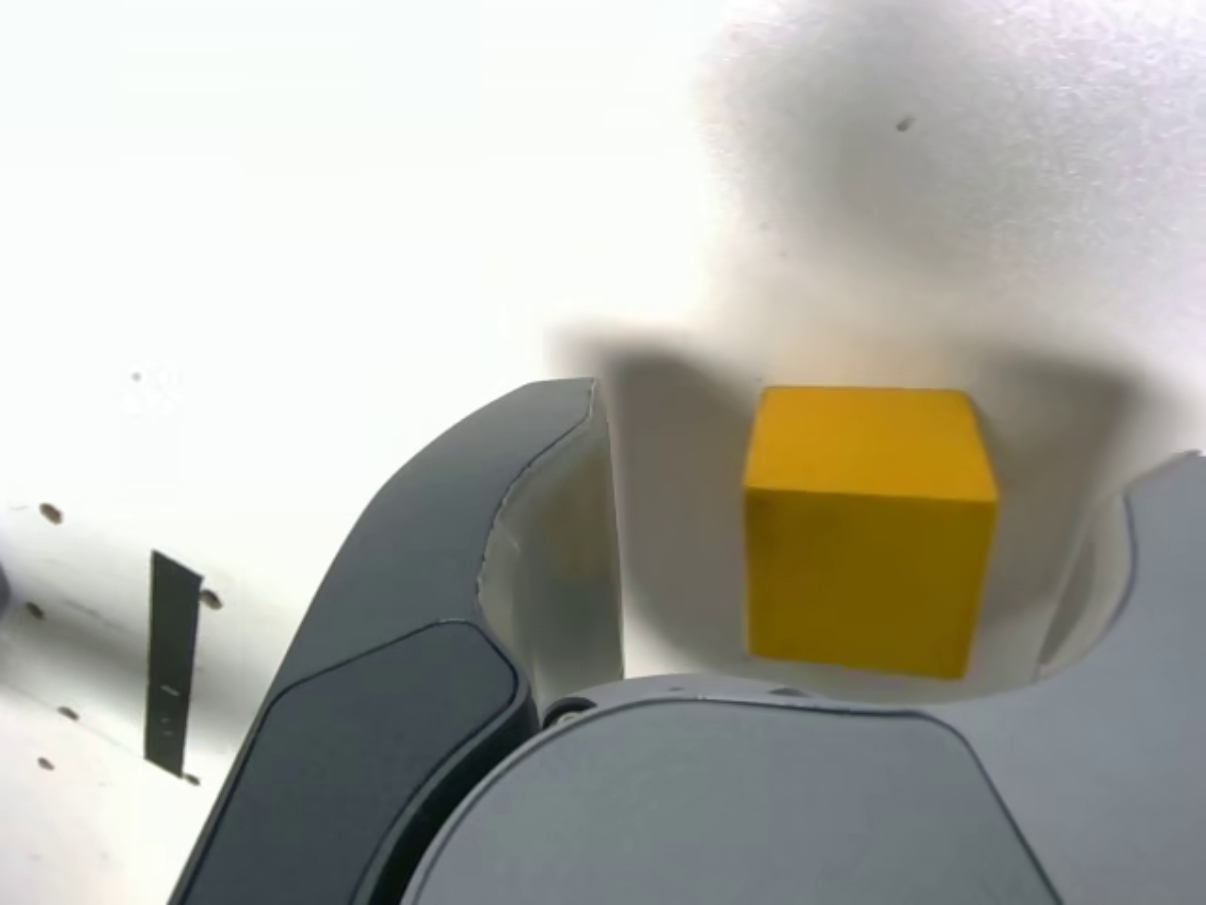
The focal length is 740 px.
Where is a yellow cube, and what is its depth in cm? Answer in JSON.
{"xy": [867, 526], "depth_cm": 11.7}
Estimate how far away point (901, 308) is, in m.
0.141
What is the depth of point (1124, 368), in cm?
13.5
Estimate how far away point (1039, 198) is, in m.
0.125
